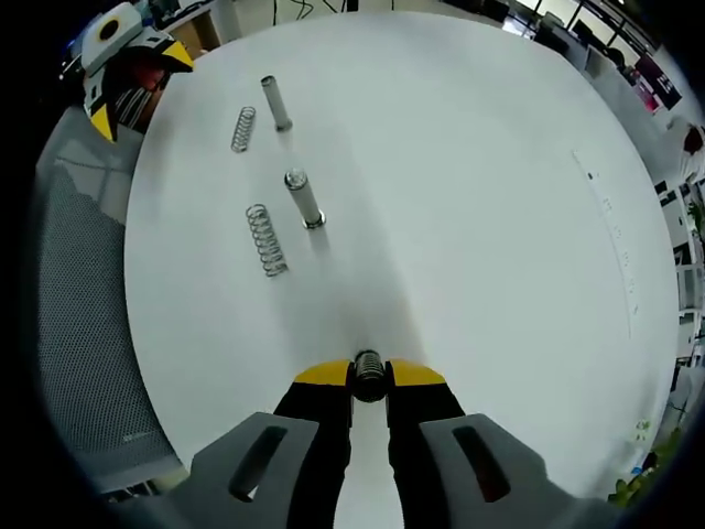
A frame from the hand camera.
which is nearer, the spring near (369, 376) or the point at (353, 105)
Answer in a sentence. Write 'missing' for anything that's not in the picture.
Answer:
Checking the spring near (369, 376) against the point at (353, 105), the one with less depth is the spring near (369, 376).
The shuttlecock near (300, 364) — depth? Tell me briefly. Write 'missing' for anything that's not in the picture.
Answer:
missing
